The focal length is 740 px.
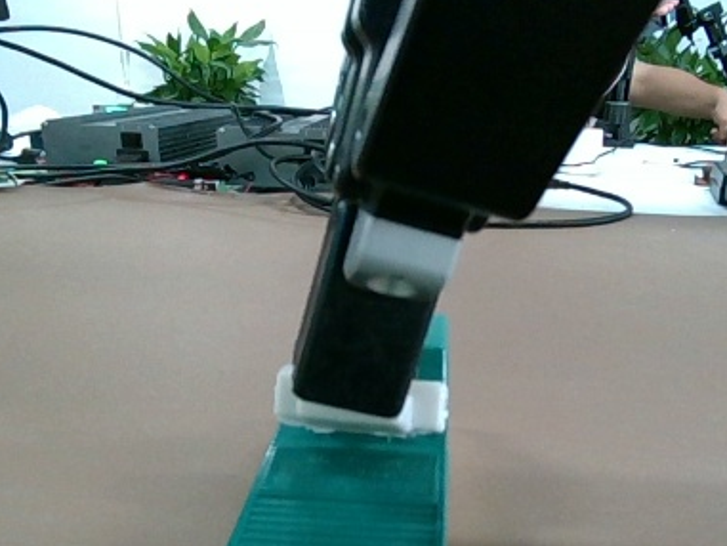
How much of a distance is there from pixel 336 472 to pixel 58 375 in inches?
6.71

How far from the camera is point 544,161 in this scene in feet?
0.407

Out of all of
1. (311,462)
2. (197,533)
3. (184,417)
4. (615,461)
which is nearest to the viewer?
(311,462)

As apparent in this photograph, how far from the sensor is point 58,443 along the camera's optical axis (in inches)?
9.43

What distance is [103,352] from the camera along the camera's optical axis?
316 millimetres

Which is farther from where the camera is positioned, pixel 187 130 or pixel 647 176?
pixel 647 176

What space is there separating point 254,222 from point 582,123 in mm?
455

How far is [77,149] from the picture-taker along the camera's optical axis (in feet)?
2.457

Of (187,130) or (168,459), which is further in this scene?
(187,130)

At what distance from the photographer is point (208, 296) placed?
391 millimetres

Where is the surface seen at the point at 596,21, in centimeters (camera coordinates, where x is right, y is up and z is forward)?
(3.5, 3.7, 11.3)

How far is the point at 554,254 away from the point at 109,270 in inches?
10.91

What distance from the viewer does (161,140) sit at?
74.0 centimetres

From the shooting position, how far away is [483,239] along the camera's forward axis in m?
0.525

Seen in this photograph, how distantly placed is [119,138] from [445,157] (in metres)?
0.671

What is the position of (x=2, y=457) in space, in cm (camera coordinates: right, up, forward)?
(-11.3, -5.8, 23.1)

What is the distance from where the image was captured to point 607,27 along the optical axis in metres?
0.113

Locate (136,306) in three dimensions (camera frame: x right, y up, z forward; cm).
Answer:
(-11.4, -1.7, 37.6)

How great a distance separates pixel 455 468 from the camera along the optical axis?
225mm

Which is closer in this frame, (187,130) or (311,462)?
(311,462)

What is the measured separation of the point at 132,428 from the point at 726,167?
2.299ft

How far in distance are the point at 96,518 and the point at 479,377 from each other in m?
0.155

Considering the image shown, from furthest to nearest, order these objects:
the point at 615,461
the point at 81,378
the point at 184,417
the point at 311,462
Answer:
the point at 81,378 > the point at 184,417 > the point at 615,461 > the point at 311,462
